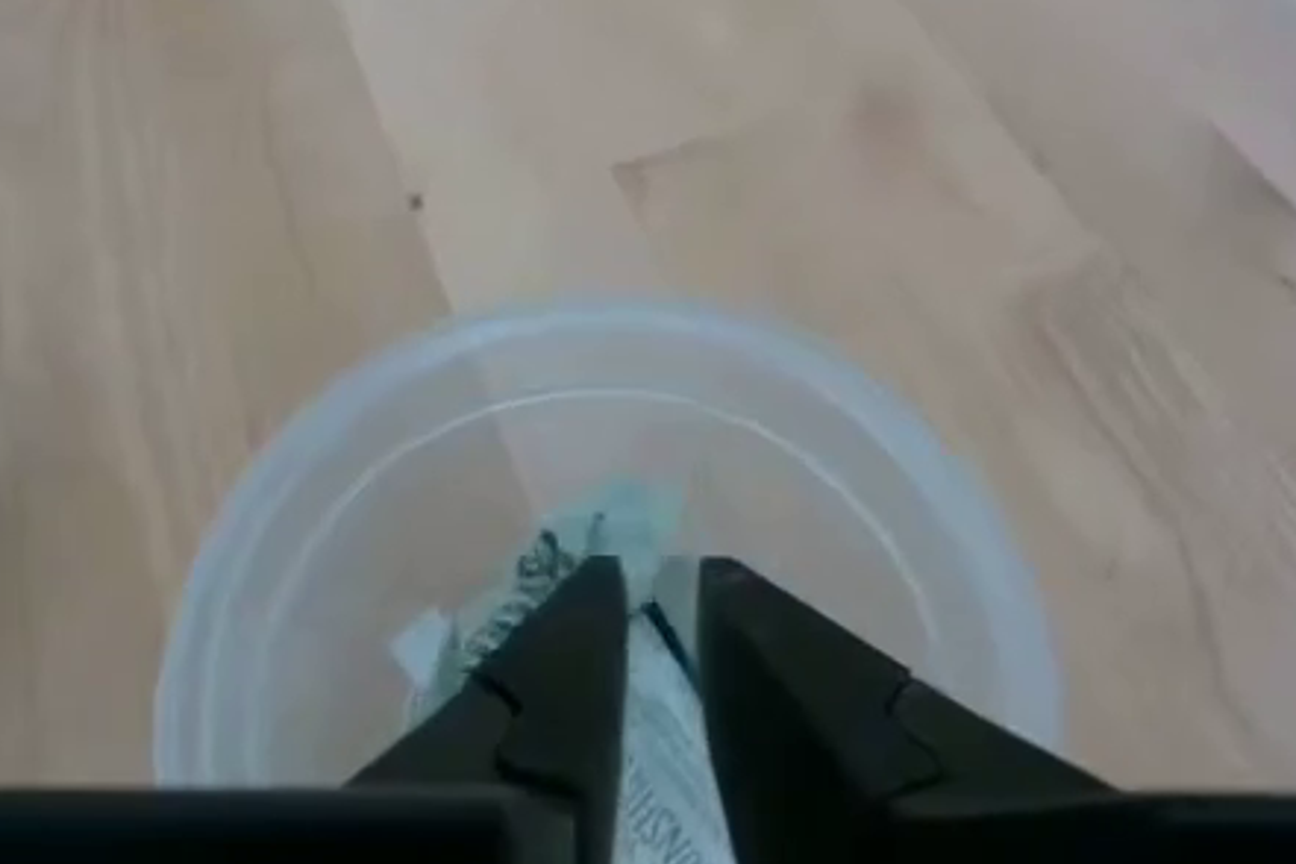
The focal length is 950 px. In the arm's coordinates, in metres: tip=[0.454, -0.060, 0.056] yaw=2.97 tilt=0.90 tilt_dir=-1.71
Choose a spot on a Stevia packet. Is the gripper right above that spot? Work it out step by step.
Stevia packet: at (656, 780)
Where the gripper would land: (643, 688)
Error right in the picture: about 0.002 m
Error up in the picture: about -0.012 m
Picture right, in the arm's axes = (cos(yaw), sin(yaw)) = (cos(2.97), sin(2.97)) = (-0.985, 0.171)
Picture up, in the arm's axes = (-sin(yaw), cos(yaw)) = (-0.171, -0.985)
Move = error right * picture right + error up * picture up = 0.002 * (-0.985, 0.171) + (-0.012) * (-0.171, -0.985) = (0.000, 0.012) m
Target = tip + move = (0.454, -0.060) + (0.000, 0.012) = (0.454, -0.048) m
Distance to move = sqrt(0.000^2 + 0.012^2) = 0.012 m
Lined up (within 0.02 m)? 0.012 < 0.02, so yes
